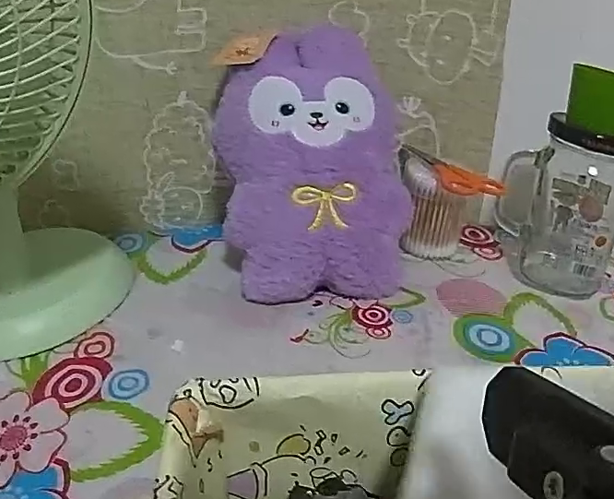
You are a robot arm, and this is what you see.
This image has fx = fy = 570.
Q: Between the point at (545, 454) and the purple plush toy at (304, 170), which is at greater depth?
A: The purple plush toy at (304, 170) is deeper.
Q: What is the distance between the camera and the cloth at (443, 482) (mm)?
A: Its depth is about 146 mm.
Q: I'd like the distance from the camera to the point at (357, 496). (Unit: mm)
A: Close to 168 mm.
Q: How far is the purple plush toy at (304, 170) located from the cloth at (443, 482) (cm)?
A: About 27.4 cm apart.
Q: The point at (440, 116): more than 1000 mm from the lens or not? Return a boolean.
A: false
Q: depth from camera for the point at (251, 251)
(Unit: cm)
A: The camera is 40.0 cm from the point at (251, 251).
